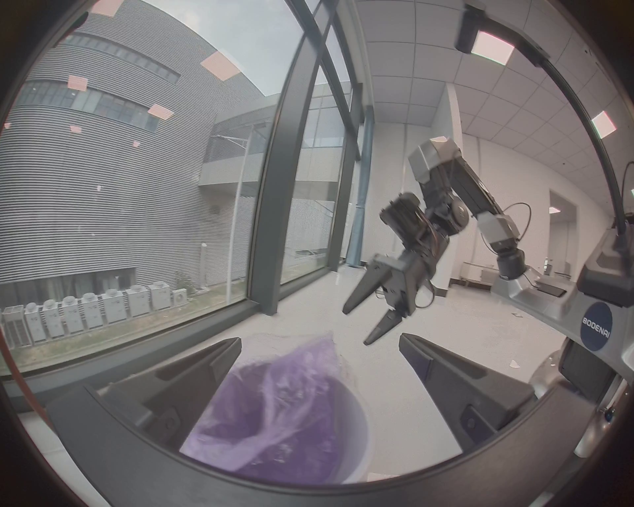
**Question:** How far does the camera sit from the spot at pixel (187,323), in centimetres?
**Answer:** 51.1 centimetres

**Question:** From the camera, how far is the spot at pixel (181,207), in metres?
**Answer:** 0.472 metres

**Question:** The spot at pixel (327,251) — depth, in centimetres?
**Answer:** 200.8 centimetres

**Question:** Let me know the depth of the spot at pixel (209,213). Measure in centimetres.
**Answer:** 58.3 centimetres

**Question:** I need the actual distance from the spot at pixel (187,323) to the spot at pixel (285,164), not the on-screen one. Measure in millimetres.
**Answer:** 786 millimetres

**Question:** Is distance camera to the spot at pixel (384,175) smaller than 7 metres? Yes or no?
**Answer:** yes

